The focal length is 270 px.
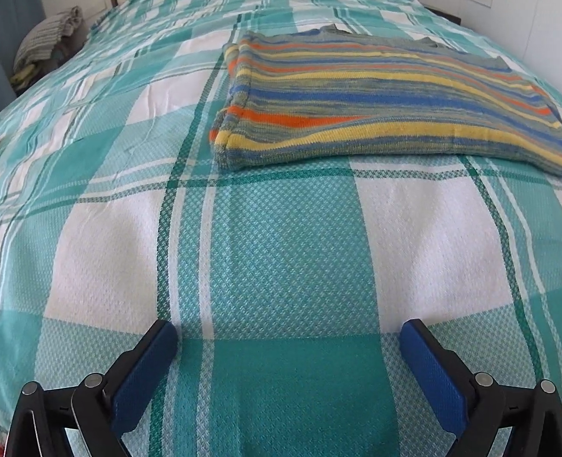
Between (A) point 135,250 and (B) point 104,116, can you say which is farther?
(B) point 104,116

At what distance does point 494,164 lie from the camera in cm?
12.7

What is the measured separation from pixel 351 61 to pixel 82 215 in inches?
9.69

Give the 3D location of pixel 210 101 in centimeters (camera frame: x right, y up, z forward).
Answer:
(-5.5, 10.1, 18.8)

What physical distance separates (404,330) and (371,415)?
0.033m

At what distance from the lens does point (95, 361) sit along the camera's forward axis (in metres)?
0.083

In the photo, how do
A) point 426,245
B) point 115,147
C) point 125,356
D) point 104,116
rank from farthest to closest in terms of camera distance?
point 104,116 > point 115,147 > point 426,245 > point 125,356

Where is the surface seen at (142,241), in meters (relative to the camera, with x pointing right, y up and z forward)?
(-0.066, -0.005, 0.114)

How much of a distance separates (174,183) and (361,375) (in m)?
0.126

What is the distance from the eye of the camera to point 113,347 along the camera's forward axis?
0.087 meters

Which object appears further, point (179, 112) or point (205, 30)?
point (205, 30)

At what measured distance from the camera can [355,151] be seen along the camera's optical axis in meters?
0.134

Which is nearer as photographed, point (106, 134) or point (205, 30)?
point (106, 134)

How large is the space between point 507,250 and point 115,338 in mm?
185

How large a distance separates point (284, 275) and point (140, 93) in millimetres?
246

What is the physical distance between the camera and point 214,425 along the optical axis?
0.071 meters

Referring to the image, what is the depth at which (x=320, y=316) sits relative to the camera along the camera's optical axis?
9.0cm

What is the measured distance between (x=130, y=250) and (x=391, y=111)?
17.3 centimetres

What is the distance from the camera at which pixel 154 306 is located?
0.316ft

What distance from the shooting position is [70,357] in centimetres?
8.4

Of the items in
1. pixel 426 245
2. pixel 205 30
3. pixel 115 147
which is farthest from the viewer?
pixel 205 30

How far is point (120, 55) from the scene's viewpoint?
381 mm

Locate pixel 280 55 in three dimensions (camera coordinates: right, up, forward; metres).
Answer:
(-0.002, 0.176, 0.228)
